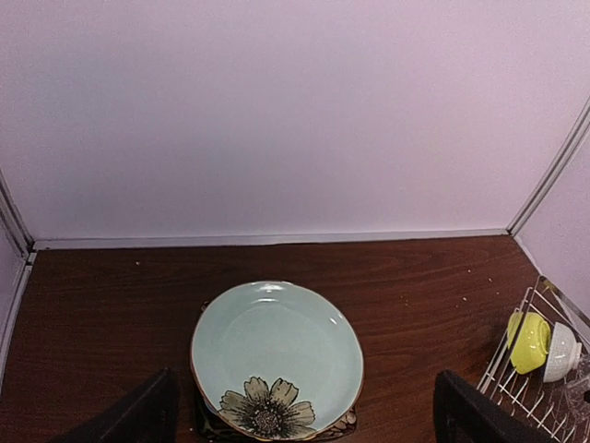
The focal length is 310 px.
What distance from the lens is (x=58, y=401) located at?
264mm

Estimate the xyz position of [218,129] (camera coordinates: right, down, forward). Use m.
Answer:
(-0.115, -0.139, 0.400)

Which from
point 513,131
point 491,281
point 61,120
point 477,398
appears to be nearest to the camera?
point 477,398

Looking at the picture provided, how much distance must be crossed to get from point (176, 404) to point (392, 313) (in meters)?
0.44

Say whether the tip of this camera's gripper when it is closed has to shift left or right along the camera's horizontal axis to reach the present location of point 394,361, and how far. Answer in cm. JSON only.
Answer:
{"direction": "right", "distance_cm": 13.3}

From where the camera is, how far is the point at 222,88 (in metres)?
0.36

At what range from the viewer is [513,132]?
1.713ft

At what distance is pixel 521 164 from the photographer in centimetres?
59.9

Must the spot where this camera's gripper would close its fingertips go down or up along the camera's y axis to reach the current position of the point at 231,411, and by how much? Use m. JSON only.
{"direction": "down", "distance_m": 0.129}

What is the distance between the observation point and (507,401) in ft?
1.25

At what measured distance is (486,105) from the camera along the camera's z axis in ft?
1.53

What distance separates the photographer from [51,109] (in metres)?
0.30

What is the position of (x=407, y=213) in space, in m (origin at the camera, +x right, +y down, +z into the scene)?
(0.217, -0.036, 0.616)

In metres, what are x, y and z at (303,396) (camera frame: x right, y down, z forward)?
(0.001, 0.181, 0.307)

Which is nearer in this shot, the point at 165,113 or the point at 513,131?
the point at 165,113

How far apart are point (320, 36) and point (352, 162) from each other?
0.21 metres

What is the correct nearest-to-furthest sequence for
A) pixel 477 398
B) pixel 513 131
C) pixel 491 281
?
pixel 477 398 < pixel 513 131 < pixel 491 281

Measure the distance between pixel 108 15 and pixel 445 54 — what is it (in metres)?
0.46

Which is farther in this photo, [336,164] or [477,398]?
[336,164]

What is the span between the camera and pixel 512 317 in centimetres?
43.0

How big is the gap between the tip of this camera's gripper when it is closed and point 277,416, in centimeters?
23.8

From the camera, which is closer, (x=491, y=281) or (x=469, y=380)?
(x=469, y=380)

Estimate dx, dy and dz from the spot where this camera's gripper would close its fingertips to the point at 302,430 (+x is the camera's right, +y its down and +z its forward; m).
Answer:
(-0.001, 0.149, 0.178)

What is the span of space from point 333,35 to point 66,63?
34.3 cm

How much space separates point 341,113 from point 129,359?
1.468ft

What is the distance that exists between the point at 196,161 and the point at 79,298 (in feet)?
0.90

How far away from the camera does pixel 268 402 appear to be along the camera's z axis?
0.29 meters
